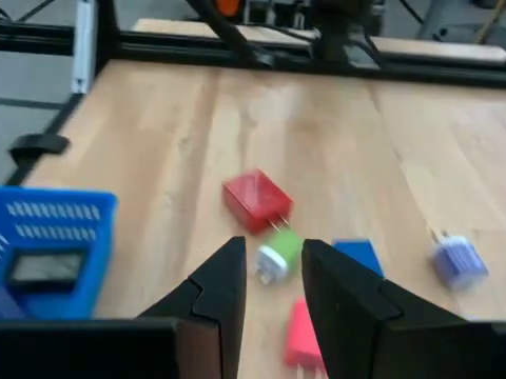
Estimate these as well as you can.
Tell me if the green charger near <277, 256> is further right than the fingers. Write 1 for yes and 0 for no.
1
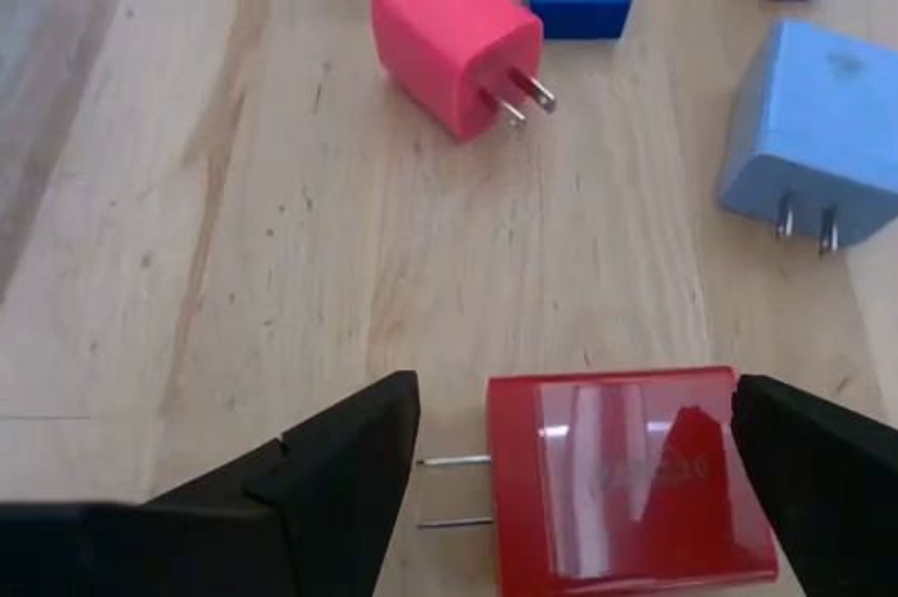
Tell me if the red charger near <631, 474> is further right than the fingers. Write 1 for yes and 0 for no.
1
